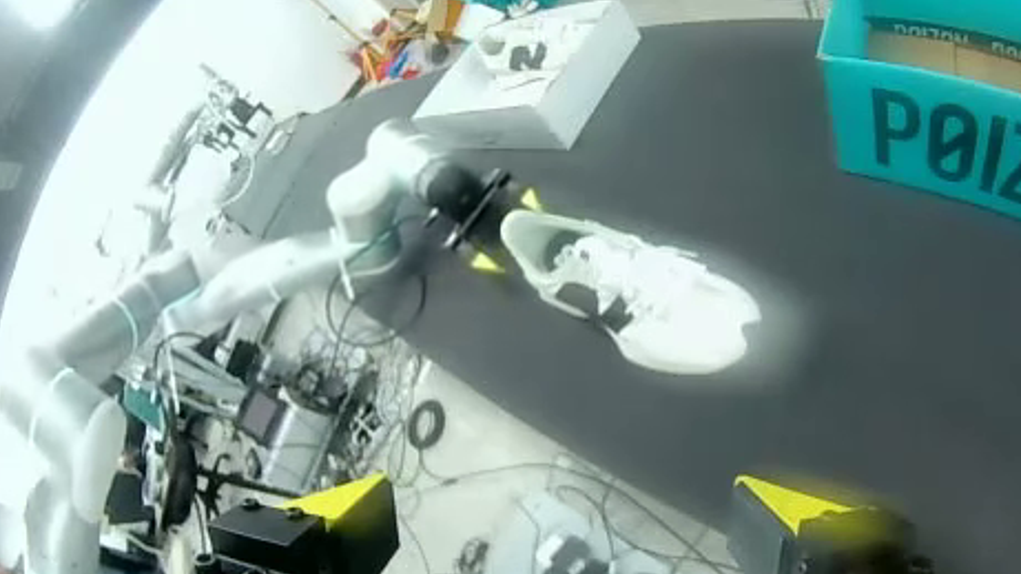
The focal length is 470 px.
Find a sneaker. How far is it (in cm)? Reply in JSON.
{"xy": [641, 293], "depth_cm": 41.2}
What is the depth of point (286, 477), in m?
1.79
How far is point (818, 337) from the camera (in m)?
0.40
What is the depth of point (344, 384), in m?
2.01
